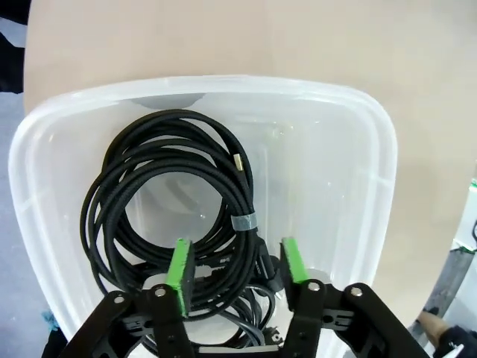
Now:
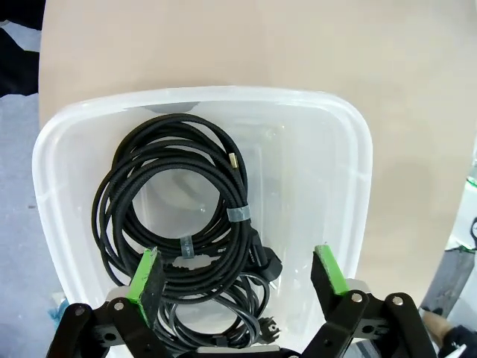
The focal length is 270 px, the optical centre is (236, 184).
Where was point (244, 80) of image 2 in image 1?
[248, 74]
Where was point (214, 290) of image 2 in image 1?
[219, 305]
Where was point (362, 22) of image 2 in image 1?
[372, 16]
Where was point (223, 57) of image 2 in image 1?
[225, 49]
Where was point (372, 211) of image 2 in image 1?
hidden
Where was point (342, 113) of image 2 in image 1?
[365, 111]
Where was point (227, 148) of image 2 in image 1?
[231, 148]
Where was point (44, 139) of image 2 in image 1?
[22, 139]
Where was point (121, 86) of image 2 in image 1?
[114, 80]
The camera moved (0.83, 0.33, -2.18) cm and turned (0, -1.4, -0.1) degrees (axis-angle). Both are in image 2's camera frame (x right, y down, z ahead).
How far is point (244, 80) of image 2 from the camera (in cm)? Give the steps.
Match in image 1: (248, 74)
Lens distortion: too large to triangulate
Depth ≈ 24.0 cm
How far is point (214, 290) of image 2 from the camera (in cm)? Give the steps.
Match in image 1: (219, 305)
Lens distortion: too large to triangulate
Depth ≈ 23.1 cm
